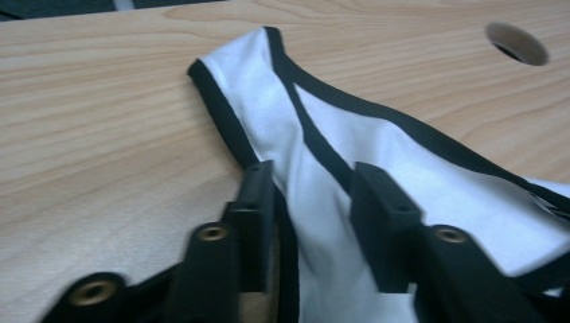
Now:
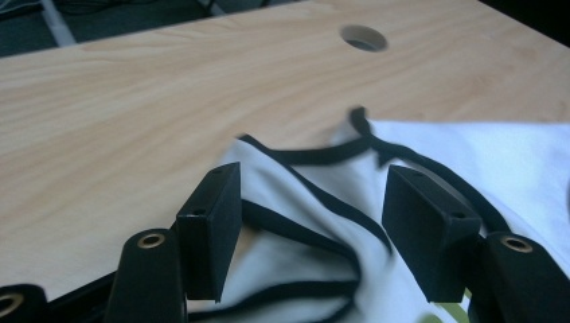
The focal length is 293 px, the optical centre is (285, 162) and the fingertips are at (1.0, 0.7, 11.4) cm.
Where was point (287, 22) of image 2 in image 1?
[418, 8]
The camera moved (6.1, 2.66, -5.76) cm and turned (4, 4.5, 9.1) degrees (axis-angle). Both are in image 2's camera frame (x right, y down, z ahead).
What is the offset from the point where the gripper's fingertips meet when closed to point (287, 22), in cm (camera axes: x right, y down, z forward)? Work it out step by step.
Match in image 1: (418, 8)
Lens distortion: small
Corrected for the turn = (418, 8) rotated by (-4, -4.5, -9.1) degrees = (365, 21)
Shift in x = 365 - 287 = 78 px
Pixels from centre = 365 - 285 = 80 px
Depth = (focal length × move right - pixels from centre × move ahead) / shift = (293 × 6.1 - 80 × (-5.76)) / 78 = (1787.3 - (-460.8)) / 78 = 2248.1 / 78 = 28.8 cm
Right of the camera = (x - centre x) × depth / focal length = (287 - 285) × 28.8 / 293 = 0.2 cm
Down from the camera = (y - centre y) × depth / focal length = (22 - 162) × 28.8 / 293 = -13.8 cm
Offset = (right, down, depth) - fingertips = (0.2, -13.8, 28.8) - (1.0, 0.7, 11.4) = (-0.8, -14.5, 17.4) cm
Would the fingertips close on that exact spot? no
